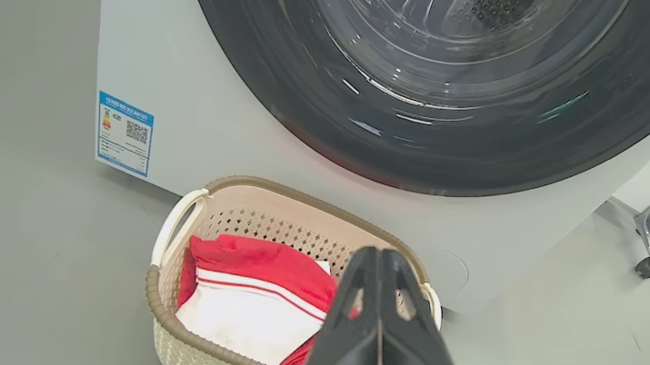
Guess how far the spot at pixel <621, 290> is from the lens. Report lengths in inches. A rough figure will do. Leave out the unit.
37
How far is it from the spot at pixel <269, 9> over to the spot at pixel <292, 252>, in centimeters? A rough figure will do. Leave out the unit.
26
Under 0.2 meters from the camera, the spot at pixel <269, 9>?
no
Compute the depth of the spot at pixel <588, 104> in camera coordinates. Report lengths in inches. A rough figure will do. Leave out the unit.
15
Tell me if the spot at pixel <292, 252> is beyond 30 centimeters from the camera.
yes
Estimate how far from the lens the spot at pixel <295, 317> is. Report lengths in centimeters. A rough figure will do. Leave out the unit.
48
